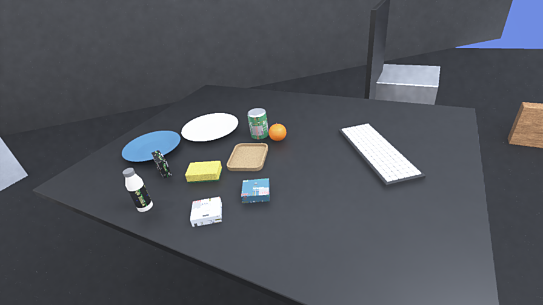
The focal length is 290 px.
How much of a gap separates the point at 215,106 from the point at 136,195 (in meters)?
0.752

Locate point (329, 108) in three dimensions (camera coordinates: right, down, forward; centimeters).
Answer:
(27.0, -20.8, 135.8)

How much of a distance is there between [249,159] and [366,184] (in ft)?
1.382

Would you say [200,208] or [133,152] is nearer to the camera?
[200,208]

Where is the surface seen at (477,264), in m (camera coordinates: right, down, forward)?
(0.455, 0.248, 0.640)

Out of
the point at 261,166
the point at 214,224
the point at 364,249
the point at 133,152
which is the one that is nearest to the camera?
the point at 364,249

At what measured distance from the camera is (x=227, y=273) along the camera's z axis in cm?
69.6

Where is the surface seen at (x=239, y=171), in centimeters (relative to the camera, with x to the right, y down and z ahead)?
(-11.2, 6.7, 102.1)

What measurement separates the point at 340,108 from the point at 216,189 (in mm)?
718

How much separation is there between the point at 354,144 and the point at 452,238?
1.464 ft

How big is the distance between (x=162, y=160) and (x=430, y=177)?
2.869 ft

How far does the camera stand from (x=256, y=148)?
112.8 cm

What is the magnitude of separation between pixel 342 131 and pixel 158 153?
701 mm

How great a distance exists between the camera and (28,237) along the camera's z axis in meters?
1.981

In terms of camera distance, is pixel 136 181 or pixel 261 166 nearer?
pixel 136 181

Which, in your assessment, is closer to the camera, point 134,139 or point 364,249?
point 364,249

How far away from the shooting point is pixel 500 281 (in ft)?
4.555

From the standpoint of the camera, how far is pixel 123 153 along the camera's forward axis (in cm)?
116.8

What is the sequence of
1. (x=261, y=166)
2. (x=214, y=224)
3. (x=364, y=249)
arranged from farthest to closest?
1. (x=261, y=166)
2. (x=214, y=224)
3. (x=364, y=249)

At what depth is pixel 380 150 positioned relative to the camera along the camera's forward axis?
1006mm

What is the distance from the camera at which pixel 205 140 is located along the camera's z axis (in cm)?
119.6

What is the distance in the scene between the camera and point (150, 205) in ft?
2.987

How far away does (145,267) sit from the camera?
167.4 cm
